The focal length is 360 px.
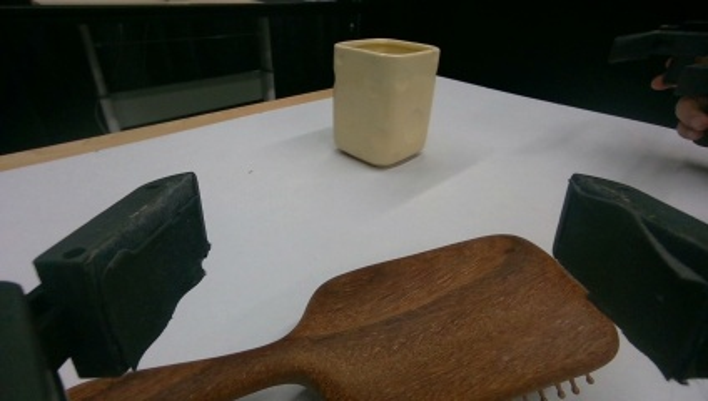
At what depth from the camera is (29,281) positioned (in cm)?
22.0

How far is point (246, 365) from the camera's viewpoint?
0.486 ft

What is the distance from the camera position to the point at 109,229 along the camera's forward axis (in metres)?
0.064

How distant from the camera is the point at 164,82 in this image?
167.5cm

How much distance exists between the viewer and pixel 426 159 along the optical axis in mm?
396

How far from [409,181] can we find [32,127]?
60.91 inches

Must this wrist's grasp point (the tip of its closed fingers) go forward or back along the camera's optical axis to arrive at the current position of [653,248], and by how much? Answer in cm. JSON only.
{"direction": "back", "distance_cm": 4.8}

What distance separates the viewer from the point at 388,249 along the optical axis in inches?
10.33

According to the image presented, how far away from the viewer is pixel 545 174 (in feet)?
1.231

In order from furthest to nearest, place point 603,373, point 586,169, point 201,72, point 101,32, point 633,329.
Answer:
1. point 201,72
2. point 101,32
3. point 586,169
4. point 603,373
5. point 633,329

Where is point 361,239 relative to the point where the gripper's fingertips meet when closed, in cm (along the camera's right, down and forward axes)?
(-0.5, 2.7, 16.0)

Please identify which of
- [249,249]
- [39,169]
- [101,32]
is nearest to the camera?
[249,249]

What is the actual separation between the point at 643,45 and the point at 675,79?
0.147ft

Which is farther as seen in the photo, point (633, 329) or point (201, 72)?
point (201, 72)

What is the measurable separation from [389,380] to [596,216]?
96mm

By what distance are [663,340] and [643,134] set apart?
546 mm

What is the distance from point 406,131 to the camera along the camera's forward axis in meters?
0.359

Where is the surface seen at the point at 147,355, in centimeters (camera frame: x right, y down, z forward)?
(-10.4, 7.8, 18.2)

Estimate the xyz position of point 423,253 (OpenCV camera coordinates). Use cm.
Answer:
(3.7, 2.8, 19.6)

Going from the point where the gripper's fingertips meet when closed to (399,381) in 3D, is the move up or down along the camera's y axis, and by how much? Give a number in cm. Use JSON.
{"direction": "down", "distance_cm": 6.6}

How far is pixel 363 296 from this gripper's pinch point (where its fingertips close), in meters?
0.070

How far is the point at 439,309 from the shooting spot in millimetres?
157

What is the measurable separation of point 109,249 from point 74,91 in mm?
1731

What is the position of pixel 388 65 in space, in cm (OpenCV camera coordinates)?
(2.9, -11.7, 31.4)

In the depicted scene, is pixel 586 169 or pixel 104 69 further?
pixel 104 69

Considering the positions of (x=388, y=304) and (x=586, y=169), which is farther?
(x=586, y=169)

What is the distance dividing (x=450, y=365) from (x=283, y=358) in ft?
0.218
